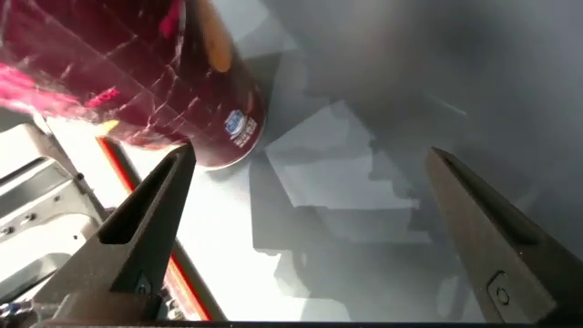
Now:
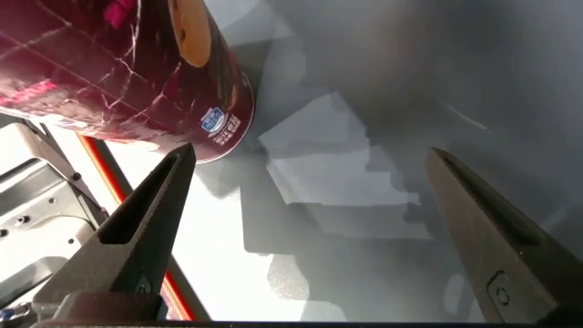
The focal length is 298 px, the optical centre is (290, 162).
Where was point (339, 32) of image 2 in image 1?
[344, 46]
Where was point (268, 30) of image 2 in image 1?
[278, 43]
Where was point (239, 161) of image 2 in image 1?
[251, 165]
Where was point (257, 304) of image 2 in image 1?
[265, 302]
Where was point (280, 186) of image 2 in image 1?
[288, 189]
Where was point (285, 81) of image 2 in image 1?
[294, 91]
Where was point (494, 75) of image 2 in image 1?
[488, 88]
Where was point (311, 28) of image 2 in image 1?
[318, 42]
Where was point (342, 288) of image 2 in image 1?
[346, 286]
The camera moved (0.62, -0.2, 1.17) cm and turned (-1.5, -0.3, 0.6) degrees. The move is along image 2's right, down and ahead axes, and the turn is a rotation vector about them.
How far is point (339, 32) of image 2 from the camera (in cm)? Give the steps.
Same point in image 1: (344, 46)
Lens distortion: small
With the camera's turn undone = (344, 46) rotated by (1.5, 0.3, -0.6) degrees = (345, 36)
Parallax in x = 345 - 339 = 6 px, too small to triangulate
Estimated depth ≈ 19.2 cm
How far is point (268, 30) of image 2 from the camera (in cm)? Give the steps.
Same point in image 1: (278, 43)
Lens distortion: small
With the camera's turn undone = (278, 43) rotated by (1.5, 0.3, -0.6) degrees = (278, 34)
Parallax in x = 278 - 268 = 10 px
Pixels from centre = 278 - 290 = -12 px
Depth = (focal length * move right - pixels from centre * move ahead) / parallax = (298 * 0.62 - (-12) * 1.17) / 10 = (184.76 - (-14.04)) / 10 = 198.8 / 10 = 19.9 cm
